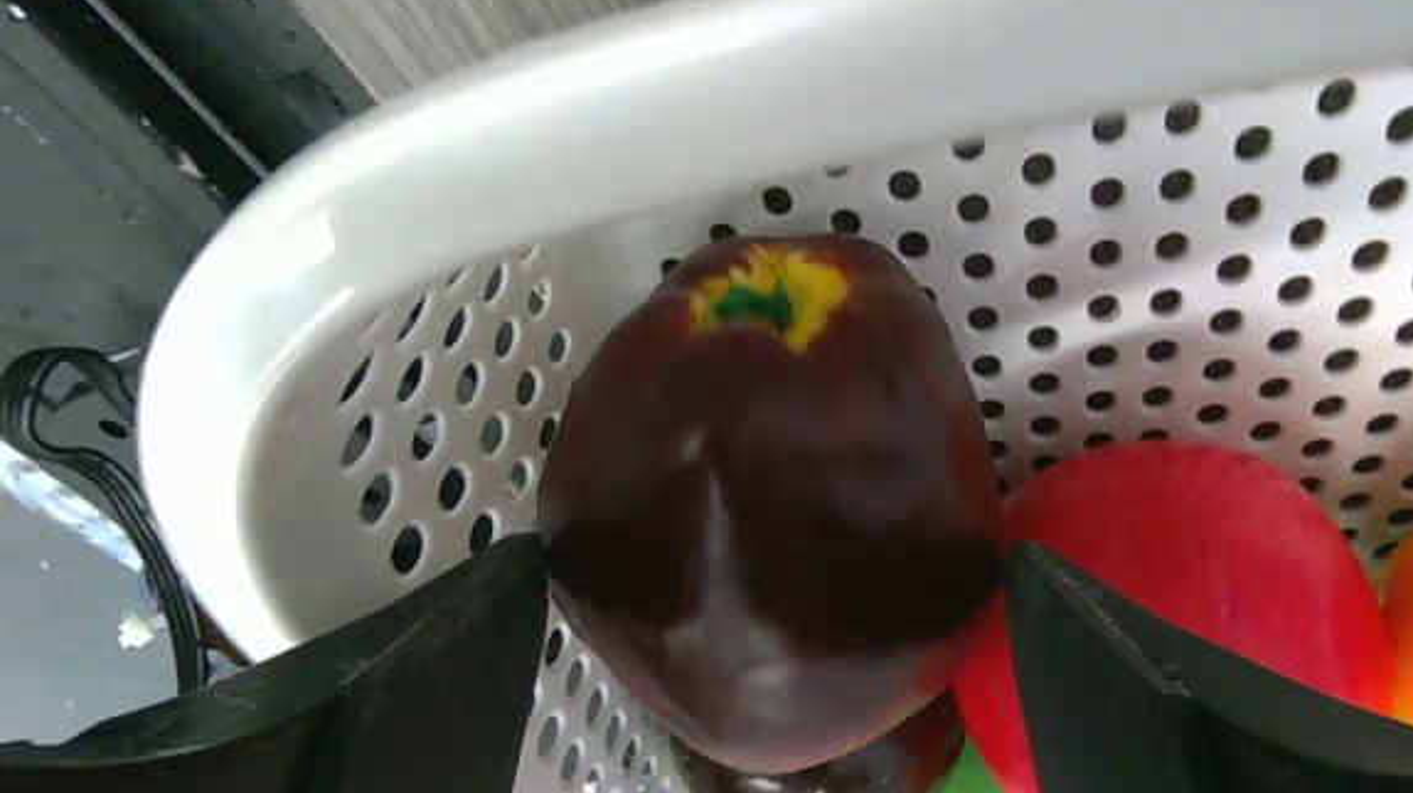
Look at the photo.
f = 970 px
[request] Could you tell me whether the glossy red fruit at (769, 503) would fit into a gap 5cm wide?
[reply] no
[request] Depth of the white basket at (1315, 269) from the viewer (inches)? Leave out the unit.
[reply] 6.3
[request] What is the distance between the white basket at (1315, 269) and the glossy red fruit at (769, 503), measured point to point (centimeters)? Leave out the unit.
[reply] 10.3
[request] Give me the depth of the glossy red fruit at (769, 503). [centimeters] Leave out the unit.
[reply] 12.8
